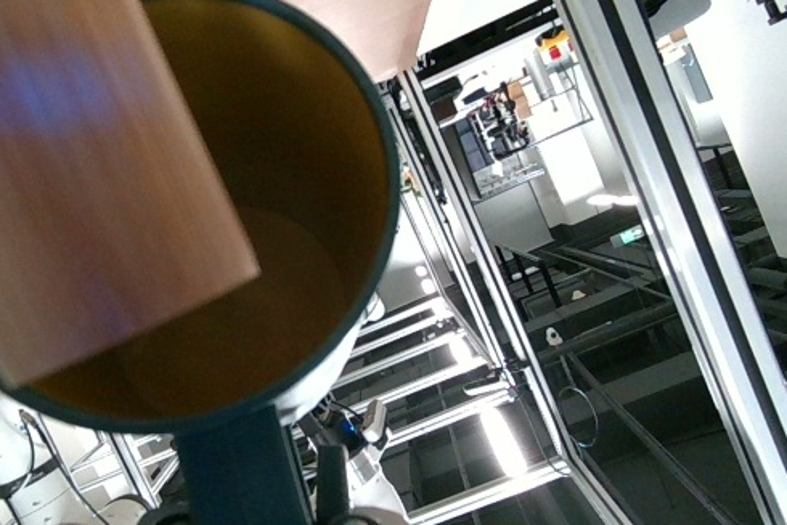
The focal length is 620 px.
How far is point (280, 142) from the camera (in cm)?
14.5
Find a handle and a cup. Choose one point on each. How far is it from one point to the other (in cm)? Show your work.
Handle: pixel (240, 464), depth ≈ 10.6 cm
Cup: pixel (286, 106), depth ≈ 13.1 cm
Offset in the image plane ≈ 6.8 cm
Depth offset = 13.1 - 10.6 = 2.5 cm
Distance = √(offset in the image plane² + depth offset²) = √(6.8² + 2.5²) = 7.2 cm
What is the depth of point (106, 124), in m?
0.07
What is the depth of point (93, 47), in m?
0.07
